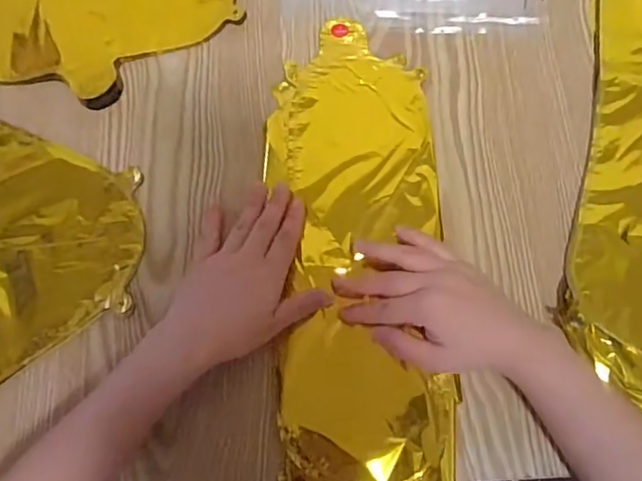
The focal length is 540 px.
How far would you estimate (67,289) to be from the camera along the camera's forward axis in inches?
17.25

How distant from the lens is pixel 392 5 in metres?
0.50

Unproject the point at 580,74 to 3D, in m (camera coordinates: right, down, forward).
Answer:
(0.230, -0.147, 0.470)

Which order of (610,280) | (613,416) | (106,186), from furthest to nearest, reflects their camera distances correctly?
(106,186) → (610,280) → (613,416)

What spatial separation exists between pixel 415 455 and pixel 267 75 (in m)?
0.34

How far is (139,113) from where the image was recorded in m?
0.48

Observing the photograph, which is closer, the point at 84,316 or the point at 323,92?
the point at 84,316

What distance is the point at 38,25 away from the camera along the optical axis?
0.50 meters

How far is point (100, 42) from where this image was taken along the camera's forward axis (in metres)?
0.49

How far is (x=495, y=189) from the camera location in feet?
1.47

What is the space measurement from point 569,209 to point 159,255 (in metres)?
0.34

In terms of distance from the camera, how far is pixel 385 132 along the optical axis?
1.519 ft

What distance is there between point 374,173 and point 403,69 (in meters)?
0.10

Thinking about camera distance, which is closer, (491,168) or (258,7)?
(491,168)

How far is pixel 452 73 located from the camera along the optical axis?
1.565ft

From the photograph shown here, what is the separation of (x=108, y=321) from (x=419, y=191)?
268 mm

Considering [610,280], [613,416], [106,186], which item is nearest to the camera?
[613,416]

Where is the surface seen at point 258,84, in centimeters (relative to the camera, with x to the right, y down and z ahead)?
(-5.4, -13.6, 48.2)

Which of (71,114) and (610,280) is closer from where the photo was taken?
(610,280)

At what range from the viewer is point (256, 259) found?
0.41m

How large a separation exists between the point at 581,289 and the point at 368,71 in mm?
256

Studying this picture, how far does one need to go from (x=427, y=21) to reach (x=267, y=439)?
1.263ft

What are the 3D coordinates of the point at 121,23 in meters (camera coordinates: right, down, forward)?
(-0.177, -0.193, 0.504)
